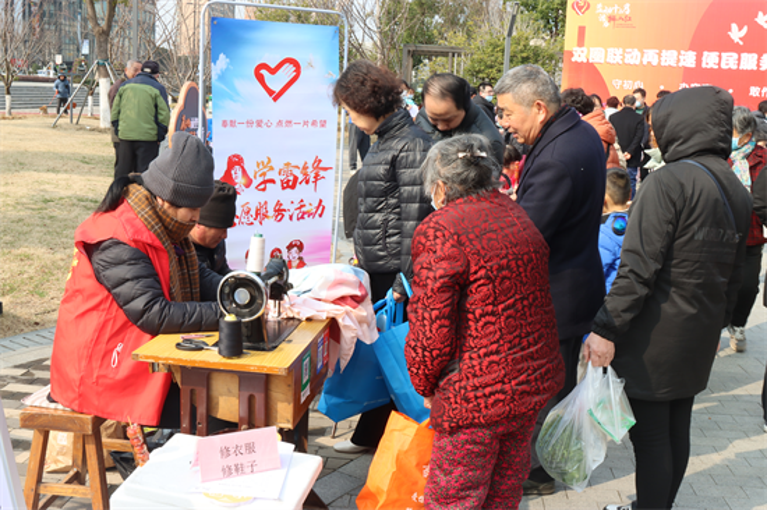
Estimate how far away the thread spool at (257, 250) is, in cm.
251.6
